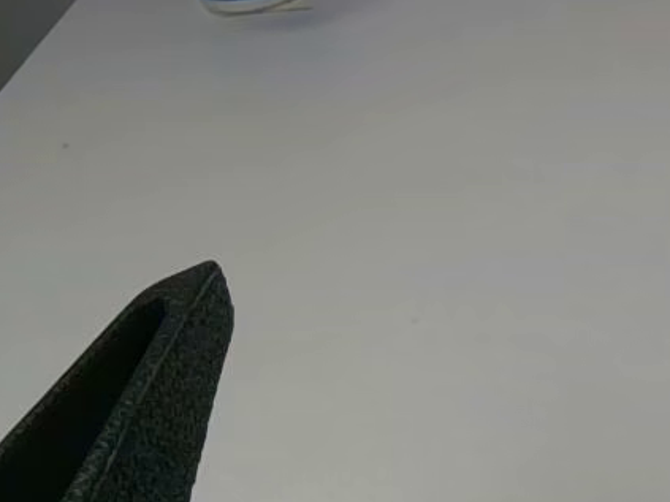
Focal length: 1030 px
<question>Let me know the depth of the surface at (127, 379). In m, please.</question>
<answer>0.106m.</answer>
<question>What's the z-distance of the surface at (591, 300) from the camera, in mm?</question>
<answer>320mm.</answer>
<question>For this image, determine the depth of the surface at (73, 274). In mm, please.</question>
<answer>399mm.</answer>
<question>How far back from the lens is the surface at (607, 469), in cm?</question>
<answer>26.3cm.</answer>
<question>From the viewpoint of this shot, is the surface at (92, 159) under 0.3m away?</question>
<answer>No.</answer>
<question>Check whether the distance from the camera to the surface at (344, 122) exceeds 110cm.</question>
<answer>No.</answer>
